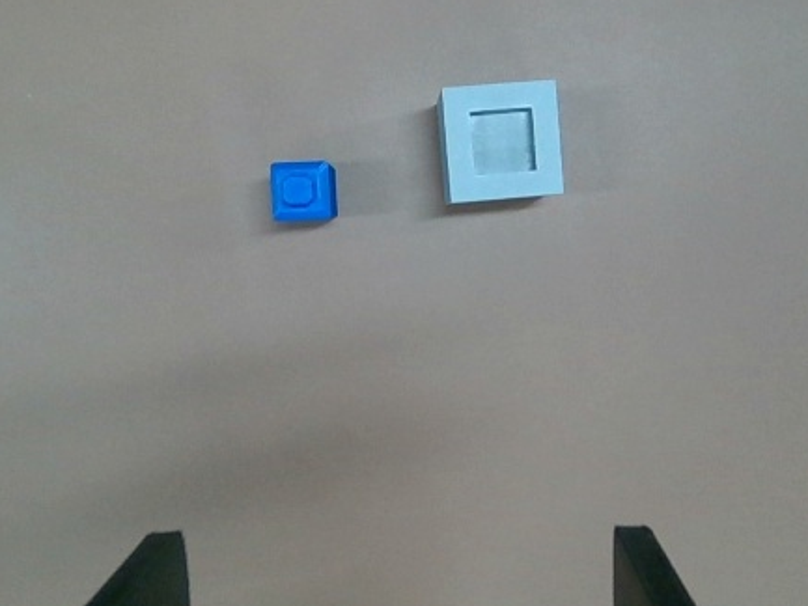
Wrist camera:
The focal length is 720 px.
[INFO] the small bright-blue plastic block seen at 301,187 up/down from approach axis (gripper frame) (millimetres; use signs: + is up): 71
[INFO] the small bright-blue plastic block seen at 301,187 distance along gripper axis (millimetres): 420
